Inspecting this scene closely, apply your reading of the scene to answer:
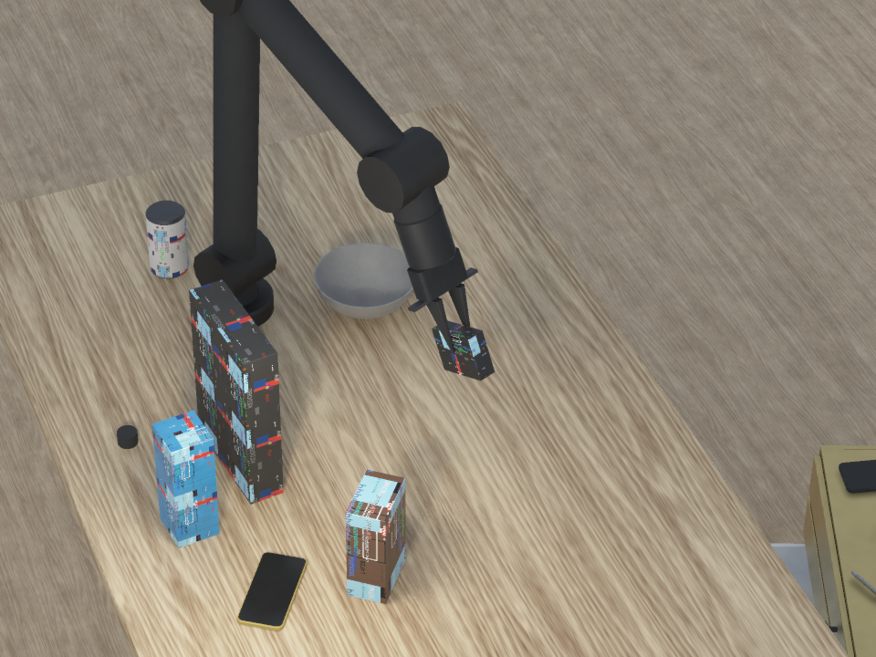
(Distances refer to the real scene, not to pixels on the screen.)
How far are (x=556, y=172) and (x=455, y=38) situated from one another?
24.25 inches

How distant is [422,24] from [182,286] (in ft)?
8.00

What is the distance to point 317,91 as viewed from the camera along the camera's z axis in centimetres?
367.5

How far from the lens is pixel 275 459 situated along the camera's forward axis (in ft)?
12.45

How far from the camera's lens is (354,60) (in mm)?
6395

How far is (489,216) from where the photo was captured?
172.40 inches

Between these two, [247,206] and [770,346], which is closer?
[247,206]

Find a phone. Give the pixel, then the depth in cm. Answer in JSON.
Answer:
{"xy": [272, 591], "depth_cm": 368.0}

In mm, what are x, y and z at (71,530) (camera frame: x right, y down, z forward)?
(-744, 410, 5105)

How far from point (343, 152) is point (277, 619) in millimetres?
1148

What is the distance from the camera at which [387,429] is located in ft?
12.99

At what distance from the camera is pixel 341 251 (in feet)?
13.83

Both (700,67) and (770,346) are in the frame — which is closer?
(770,346)

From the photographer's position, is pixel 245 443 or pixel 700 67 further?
pixel 700 67

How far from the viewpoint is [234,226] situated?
4017mm

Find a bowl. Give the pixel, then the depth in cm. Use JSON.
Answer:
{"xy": [363, 279], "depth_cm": 423.0}

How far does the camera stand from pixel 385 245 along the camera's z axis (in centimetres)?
421.8

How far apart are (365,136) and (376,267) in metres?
0.60

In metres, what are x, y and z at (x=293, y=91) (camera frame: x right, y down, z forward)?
(-0.362, -0.592, 6.288)
